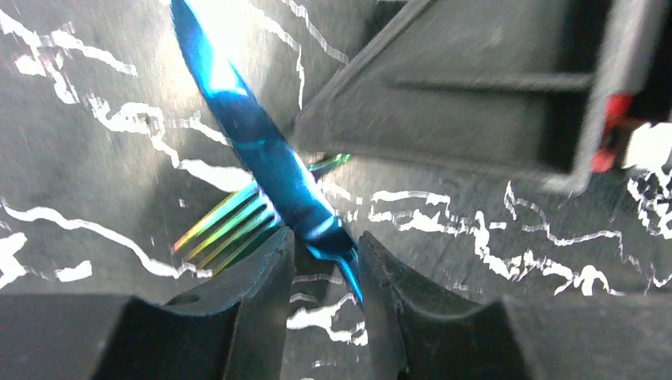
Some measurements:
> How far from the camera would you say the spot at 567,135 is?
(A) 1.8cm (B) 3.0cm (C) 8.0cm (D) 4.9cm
C
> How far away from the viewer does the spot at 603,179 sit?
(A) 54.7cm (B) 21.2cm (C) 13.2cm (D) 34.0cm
B
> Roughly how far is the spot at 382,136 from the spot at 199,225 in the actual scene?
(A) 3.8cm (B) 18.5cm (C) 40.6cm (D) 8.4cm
D
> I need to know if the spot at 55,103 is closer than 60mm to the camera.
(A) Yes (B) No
B
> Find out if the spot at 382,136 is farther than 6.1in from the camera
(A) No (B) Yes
A
